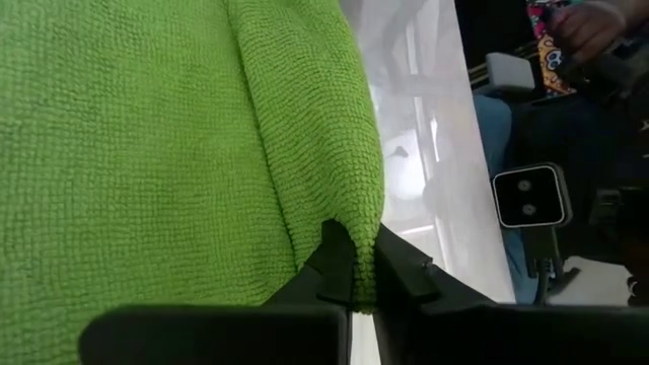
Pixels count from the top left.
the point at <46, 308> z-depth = 8.1 centimeters
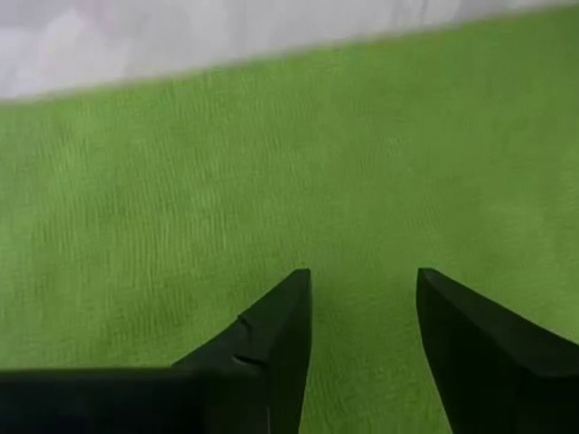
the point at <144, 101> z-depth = 15.0 centimeters
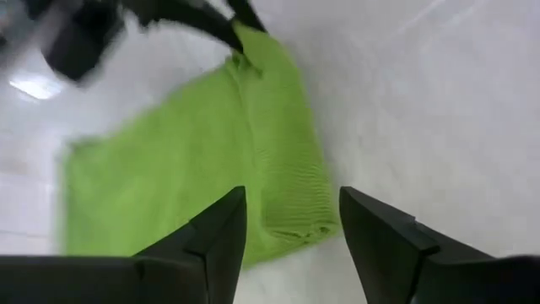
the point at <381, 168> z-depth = 16.3 centimeters
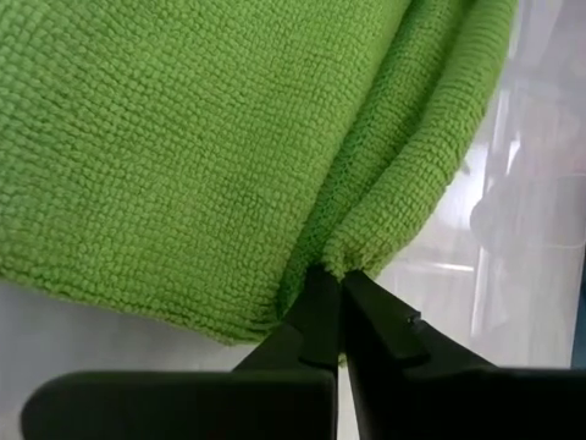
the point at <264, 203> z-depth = 10.8 centimeters
